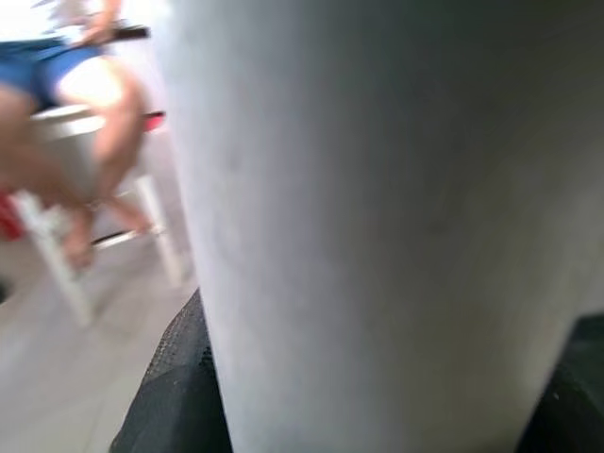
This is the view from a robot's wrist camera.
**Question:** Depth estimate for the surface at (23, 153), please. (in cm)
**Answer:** 80.0 centimetres

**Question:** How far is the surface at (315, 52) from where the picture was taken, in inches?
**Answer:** 1.6 inches

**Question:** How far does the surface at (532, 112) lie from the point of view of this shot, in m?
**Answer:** 0.039 metres

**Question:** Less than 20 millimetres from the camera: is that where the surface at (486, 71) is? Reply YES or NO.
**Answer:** NO

